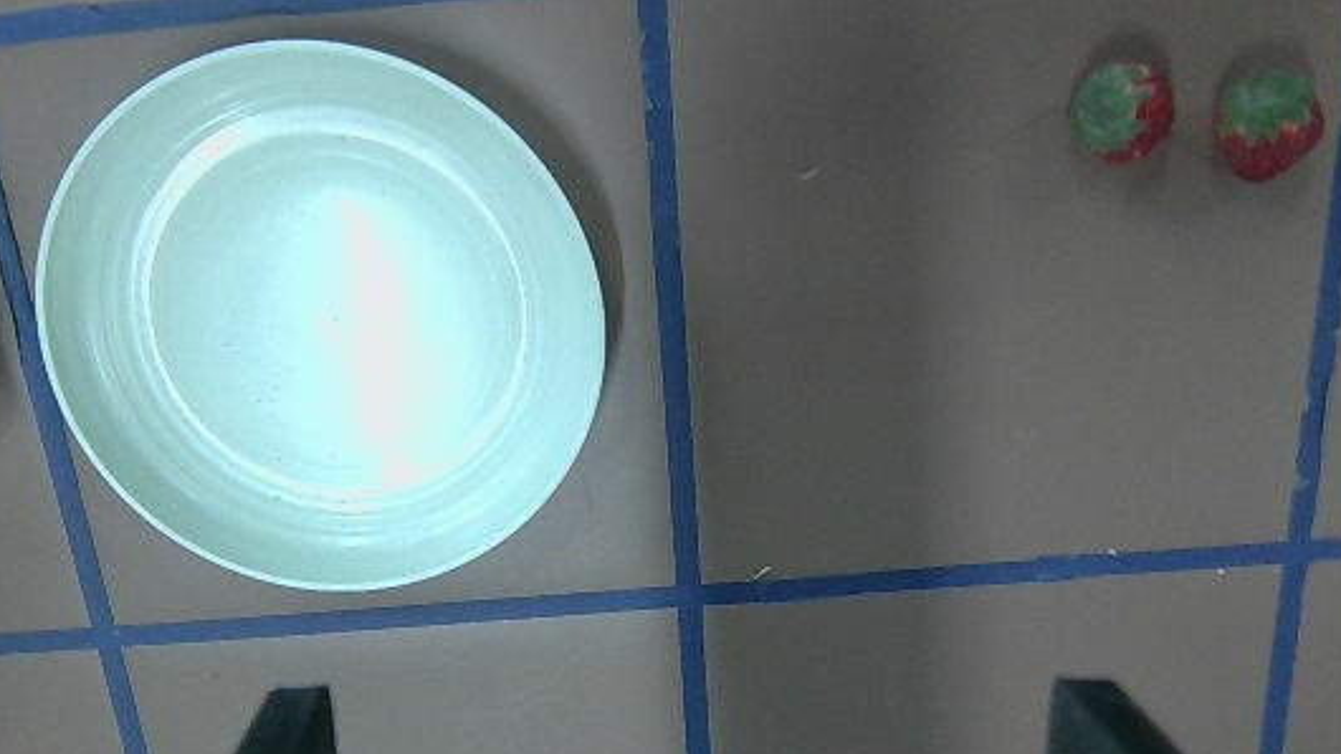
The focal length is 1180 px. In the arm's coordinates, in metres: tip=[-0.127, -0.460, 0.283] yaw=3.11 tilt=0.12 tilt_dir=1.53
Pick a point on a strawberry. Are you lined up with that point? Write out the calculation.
Strawberry: at (1268, 125)
Spot straight below the gripper: (653, 272)
Error right in the image ≈ 0.199 m
Error up in the image ≈ 0.050 m
Image right, in the arm's axes = (cos(yaw), sin(yaw)) = (cos(3.11), sin(3.11)) = (-1.000, 0.032)
Image up, in the arm's axes = (-sin(yaw), cos(yaw)) = (-0.032, -1.000)
Move = error right · image right + error up · image up = 0.199 · (-1.000, 0.032) + 0.050 · (-0.032, -1.000) = (-0.201, -0.044) m
Goal = tip + move = (-0.127, -0.460) + (-0.201, -0.044) = (-0.328, -0.504) m
Length of the move = √((-0.201)² + (-0.044)²) = 0.206 m
Lined up (within 0.02 m)? 0.206 ≥ 0.02, so no
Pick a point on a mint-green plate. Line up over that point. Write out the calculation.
Mint-green plate: at (322, 335)
Spot straight below the gripper: (653, 272)
Error right in the image ≈ -0.120 m
Error up in the image ≈ -0.019 m
Image right, in the arm's axes = (cos(yaw), sin(yaw)) = (cos(3.11), sin(3.11)) = (-1.000, 0.032)
Image up, in the arm's axes = (-sin(yaw), cos(yaw)) = (-0.032, -1.000)
Move = error right · image right + error up · image up = -0.120 · (-1.000, 0.032) + (-0.019) · (-0.032, -1.000) = (0.121, 0.015) m
Goal = tip + move = (-0.127, -0.460) + (0.121, 0.015) = (-0.006, -0.445) m
Length of the move = √(0.121² + 0.015²) = 0.122 m
Lined up before the move (within 0.02 m)? 0.122 ≥ 0.02, so no
